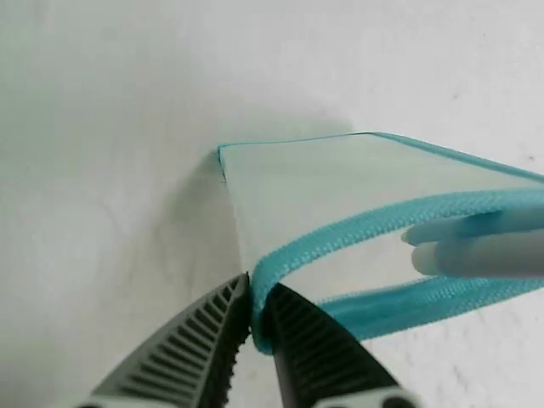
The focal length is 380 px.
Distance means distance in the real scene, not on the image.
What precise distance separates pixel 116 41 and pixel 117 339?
0.776 ft

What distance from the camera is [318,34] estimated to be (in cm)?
34.1

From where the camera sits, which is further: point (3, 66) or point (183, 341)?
point (3, 66)

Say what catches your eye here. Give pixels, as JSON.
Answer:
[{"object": "pouch", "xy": [340, 195]}]

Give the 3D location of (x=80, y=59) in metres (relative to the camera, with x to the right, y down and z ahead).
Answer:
(-0.155, -0.117, 0.311)

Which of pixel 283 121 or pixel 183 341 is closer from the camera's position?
pixel 183 341

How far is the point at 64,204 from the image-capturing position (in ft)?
0.96

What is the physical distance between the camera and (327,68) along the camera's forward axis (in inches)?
13.28

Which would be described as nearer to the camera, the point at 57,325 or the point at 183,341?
the point at 183,341

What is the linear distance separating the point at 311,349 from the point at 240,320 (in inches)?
1.23

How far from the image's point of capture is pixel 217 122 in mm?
318

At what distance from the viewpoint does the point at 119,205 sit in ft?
0.98

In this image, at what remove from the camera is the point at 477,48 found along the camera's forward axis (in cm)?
35.8

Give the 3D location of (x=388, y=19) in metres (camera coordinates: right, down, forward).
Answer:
(0.106, -0.169, 0.351)

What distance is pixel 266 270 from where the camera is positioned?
119mm

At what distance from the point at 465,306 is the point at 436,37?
28.0 cm

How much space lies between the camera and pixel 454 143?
1.124 ft

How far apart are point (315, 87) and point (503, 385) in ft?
0.98
